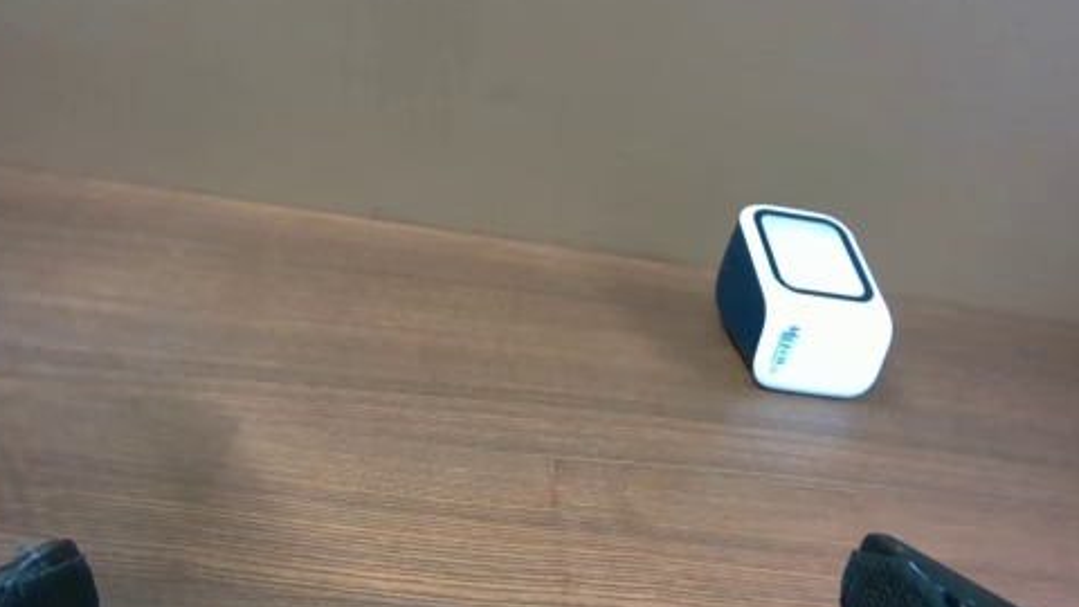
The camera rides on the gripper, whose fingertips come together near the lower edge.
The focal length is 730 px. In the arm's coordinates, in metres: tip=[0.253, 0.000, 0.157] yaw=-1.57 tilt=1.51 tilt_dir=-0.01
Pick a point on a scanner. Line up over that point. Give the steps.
Scanner: at (805, 302)
Spot straight below the gripper: below the picture
Gap right in the picture ~ 0.232 m
Gap up in the picture ~ 0.344 m
Picture right, in the arm's axes = (cos(yaw), sin(yaw)) = (cos(-1.57), sin(-1.57)) = (0.001, -1.000)
Picture up, in the arm's axes = (-sin(yaw), cos(yaw)) = (1.000, 0.001)
Move = gap right * picture right + gap up * picture up = 0.232 * (0.001, -1.000) + 0.344 * (1.000, 0.001) = (0.344, -0.232) m
New position = tip + move = (0.253, 0.000) + (0.344, -0.232) = (0.597, -0.232) m
Length of the move = sqrt(0.344**2 + (-0.232)**2) = 0.415 m
Already lined up (within 0.02 m)? 0.415 >= 0.02, so no
